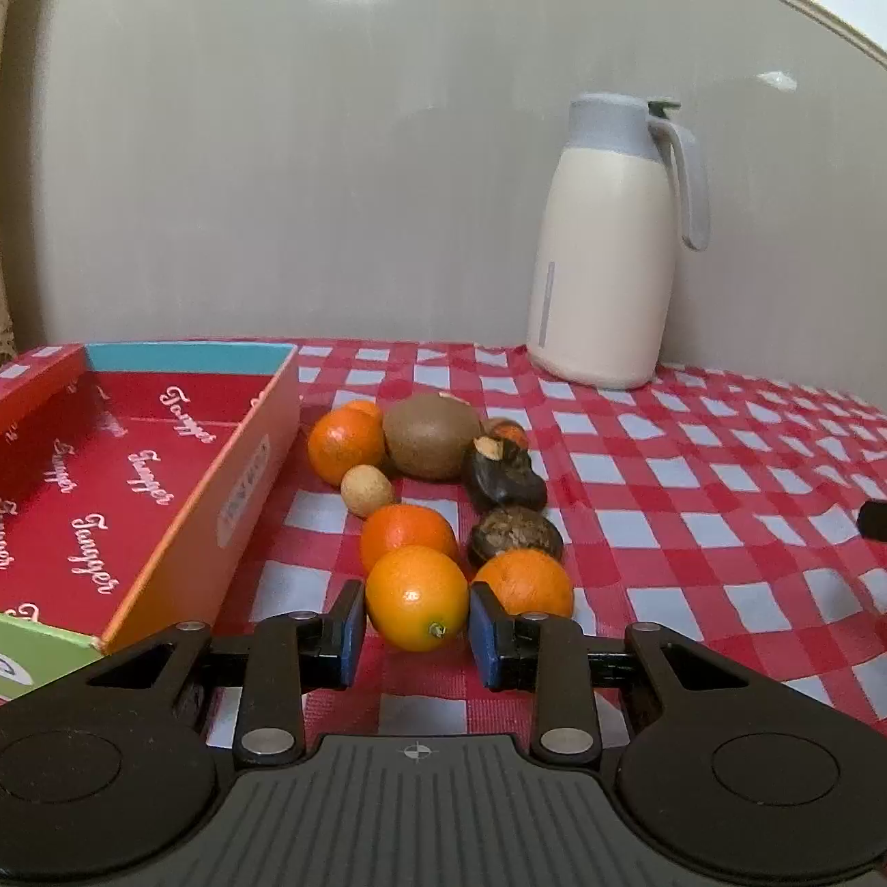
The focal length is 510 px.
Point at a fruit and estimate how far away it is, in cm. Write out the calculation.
Position in the image: (415, 589)
Endpoints: (393, 551), (440, 644)
Apparent size = √((440 - 393)² + (644 - 551)²) = 104 px
Actual size ≈ 3.0 cm
Distance = focal length · actual size / apparent size = 510 · 3.0 / 104 = 14.7 cm
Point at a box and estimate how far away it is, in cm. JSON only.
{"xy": [78, 506], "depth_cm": 23.8}
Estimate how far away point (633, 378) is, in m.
0.425
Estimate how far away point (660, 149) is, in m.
0.324
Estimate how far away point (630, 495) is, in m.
0.285
